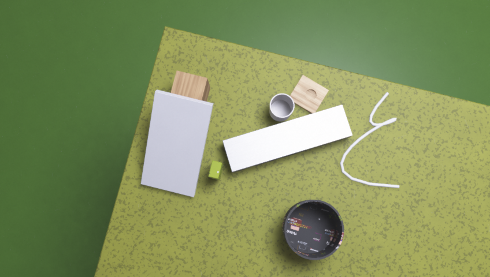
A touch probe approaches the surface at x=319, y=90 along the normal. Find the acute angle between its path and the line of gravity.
roughly 0°
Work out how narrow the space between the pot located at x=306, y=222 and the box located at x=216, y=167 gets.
roughly 14.5 cm
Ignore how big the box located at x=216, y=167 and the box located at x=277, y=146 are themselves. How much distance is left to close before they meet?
roughly 1.2 cm
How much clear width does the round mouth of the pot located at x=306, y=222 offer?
roughly 10.2 cm
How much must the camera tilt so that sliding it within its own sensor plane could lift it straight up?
roughly 83°
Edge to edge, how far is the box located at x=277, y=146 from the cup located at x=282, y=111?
roughly 0.6 cm
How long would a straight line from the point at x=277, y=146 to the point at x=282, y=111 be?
roughly 8.2 cm
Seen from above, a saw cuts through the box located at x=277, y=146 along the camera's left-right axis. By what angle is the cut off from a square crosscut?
roughly 74°
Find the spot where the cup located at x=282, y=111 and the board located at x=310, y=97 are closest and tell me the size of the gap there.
roughly 0.5 cm
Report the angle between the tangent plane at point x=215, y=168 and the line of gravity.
roughly 90°
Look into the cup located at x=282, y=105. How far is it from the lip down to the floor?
roughly 4.9 cm
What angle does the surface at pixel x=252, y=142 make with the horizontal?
roughly 0°
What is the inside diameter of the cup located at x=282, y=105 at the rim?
roughly 4.4 cm
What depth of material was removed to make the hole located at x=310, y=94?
roughly 0.7 cm
